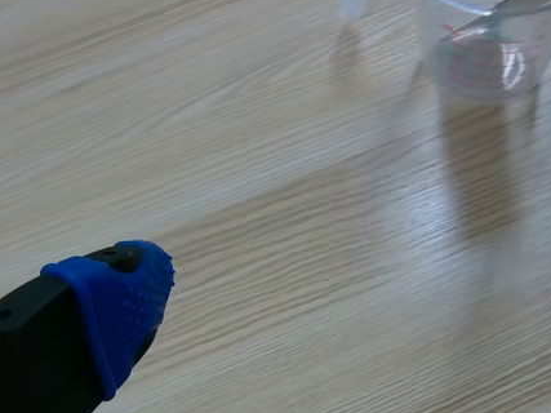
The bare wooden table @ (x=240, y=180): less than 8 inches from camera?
no

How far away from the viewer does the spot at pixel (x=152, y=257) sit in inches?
4.2 inches

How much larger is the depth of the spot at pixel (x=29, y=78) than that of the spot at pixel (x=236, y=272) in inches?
4.1 inches

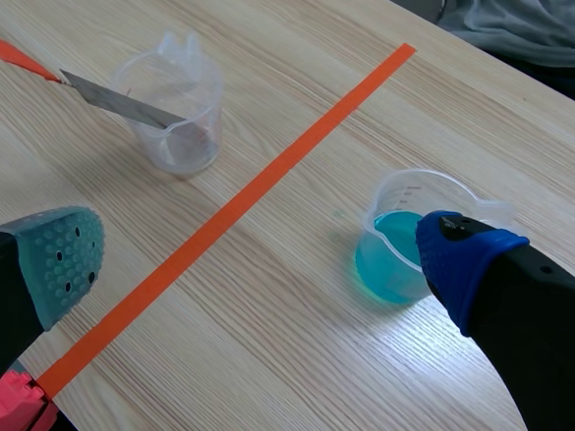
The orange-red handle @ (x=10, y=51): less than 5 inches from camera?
no

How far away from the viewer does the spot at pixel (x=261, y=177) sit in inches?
15.4 inches

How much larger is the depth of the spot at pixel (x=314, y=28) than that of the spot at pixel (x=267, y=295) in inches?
6.5 inches

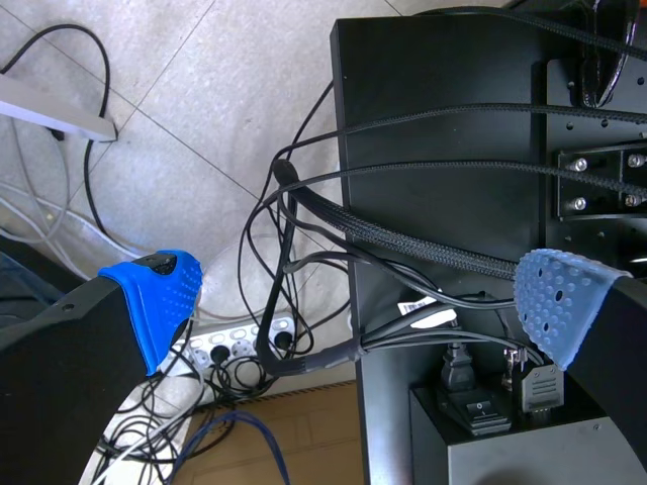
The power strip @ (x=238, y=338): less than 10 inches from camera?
no

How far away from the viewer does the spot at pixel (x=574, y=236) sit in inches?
13.3 inches

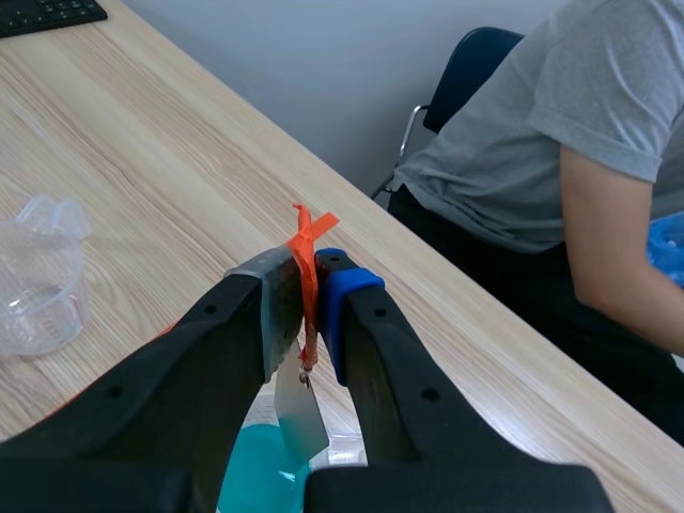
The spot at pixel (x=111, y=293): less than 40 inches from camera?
yes

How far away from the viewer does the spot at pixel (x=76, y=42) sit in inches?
23.5 inches

